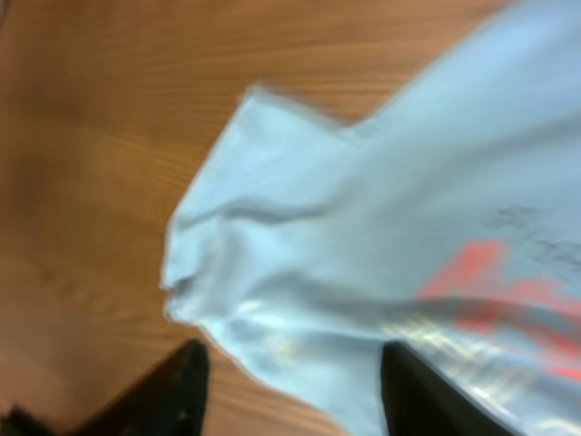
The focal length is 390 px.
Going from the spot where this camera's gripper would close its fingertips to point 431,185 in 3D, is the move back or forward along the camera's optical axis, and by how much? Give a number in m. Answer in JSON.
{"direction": "forward", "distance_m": 0.157}

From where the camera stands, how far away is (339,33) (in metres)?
0.26

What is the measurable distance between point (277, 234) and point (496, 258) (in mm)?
152

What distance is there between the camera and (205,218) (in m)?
0.33

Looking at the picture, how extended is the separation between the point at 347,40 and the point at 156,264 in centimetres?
24.9

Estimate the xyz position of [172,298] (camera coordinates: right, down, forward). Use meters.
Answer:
(-0.107, 0.073, 0.359)

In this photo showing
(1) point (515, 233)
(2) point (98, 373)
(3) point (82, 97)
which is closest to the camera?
(1) point (515, 233)

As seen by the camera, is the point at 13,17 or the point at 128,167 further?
the point at 13,17

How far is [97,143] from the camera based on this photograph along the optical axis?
367 millimetres

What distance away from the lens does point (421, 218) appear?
258 millimetres

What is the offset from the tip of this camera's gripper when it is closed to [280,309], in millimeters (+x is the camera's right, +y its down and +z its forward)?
(-9, 38, 219)

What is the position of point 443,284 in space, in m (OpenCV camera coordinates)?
(0.101, 0.044, 0.258)

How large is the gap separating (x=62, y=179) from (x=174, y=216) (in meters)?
0.14

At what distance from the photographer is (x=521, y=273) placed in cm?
23.8

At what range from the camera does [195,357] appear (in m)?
0.08

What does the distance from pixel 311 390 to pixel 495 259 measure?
17.2cm

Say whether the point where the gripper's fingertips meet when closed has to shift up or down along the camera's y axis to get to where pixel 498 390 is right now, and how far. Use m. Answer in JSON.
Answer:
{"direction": "down", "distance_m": 0.078}

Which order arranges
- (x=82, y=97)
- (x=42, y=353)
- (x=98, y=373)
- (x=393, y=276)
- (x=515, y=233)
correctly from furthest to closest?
(x=42, y=353), (x=98, y=373), (x=82, y=97), (x=393, y=276), (x=515, y=233)

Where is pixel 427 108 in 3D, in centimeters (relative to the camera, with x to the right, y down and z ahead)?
(8.7, -6.9, 24.6)

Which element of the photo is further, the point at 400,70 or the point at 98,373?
the point at 98,373

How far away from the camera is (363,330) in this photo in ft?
0.94

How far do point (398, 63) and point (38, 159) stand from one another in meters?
0.37

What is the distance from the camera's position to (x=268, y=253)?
0.31m

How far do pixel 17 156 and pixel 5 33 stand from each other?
12.4cm

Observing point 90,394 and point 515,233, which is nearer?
point 515,233

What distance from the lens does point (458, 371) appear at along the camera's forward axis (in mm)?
263

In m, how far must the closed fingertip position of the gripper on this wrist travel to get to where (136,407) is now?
0.04
